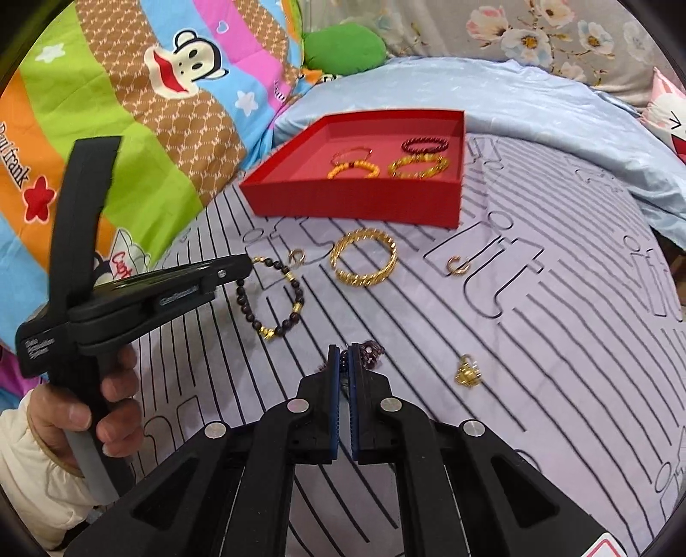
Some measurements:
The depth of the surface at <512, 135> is 31.5 centimeters.
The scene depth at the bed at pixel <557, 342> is 13.9 centimeters.
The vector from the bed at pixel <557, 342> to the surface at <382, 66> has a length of 112.9 centimeters.
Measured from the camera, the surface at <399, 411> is 7.4 centimeters away.
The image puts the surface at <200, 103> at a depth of 35.3 centimeters.
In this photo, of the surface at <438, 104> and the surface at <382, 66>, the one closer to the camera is the surface at <438, 104>.
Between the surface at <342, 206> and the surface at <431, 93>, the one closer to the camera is the surface at <342, 206>.
